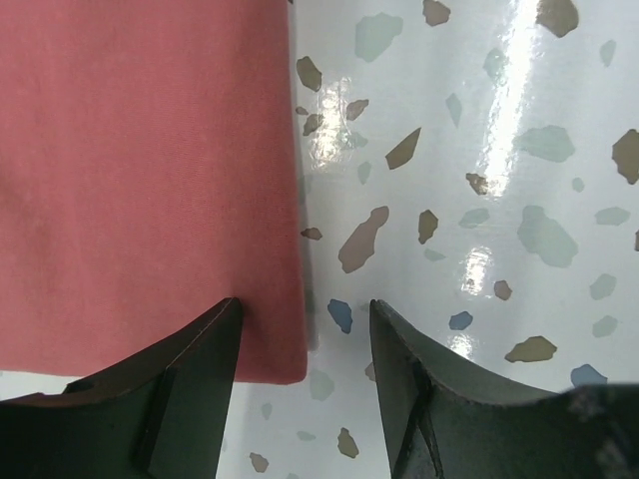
Compute the depth difference, the spot at pixel 1,262 minus the spot at pixel 176,36. [cm]
2.8 cm.

Estimate depth: the spot at pixel 45,262.
(1) 28.6 cm (2) 46.8 cm (3) 17.4 cm
3

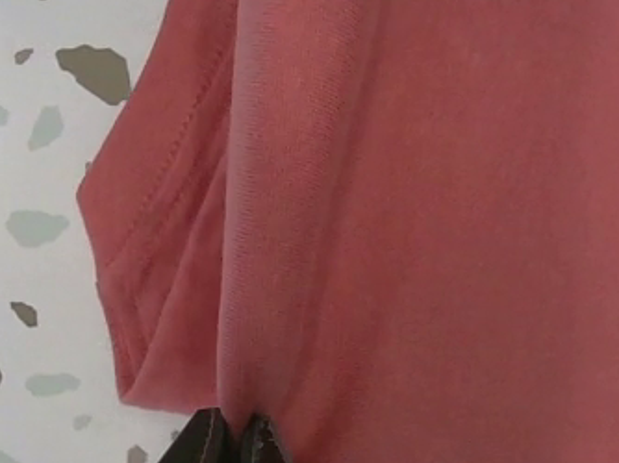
Compute the depth difference, the spot at pixel 97,249 minus the spot at pixel 189,458.
(1) 8.7 cm (2) 39.3 cm (3) 18.4 cm
1

Estimate depth: the spot at pixel 227,336.
(1) 15.4 cm (2) 9.6 cm (3) 24.8 cm (4) 6.0 cm
1

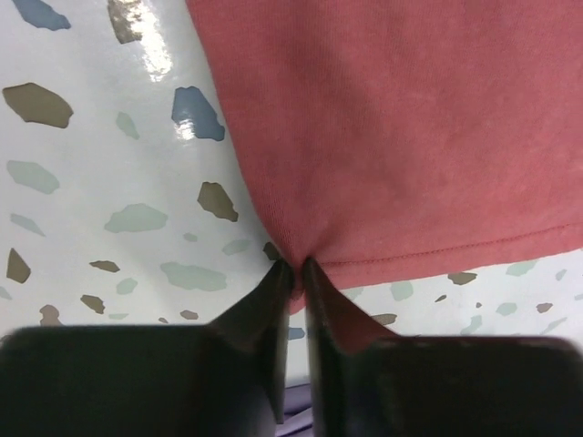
Compute the depth difference, the spot at pixel 503,238 minus the spot at pixel 206,168.
(1) 3.8 cm (2) 5.4 cm
1

Estimate depth: the spot at pixel 200,272.
(1) 14.7 cm (2) 51.0 cm (3) 27.4 cm
1

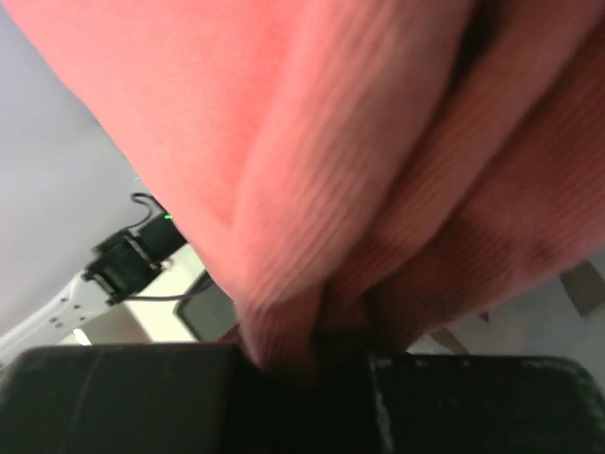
Compute the depth difference, the spot at pixel 20,89 minus the spot at pixel 535,237.
(1) 51.2 cm (2) 236.0 cm (3) 23.8 cm (4) 109.9 cm
1

Estimate depth: the spot at pixel 410,218.
(1) 14.5 cm (2) 6.9 cm (3) 10.0 cm (4) 21.0 cm
2

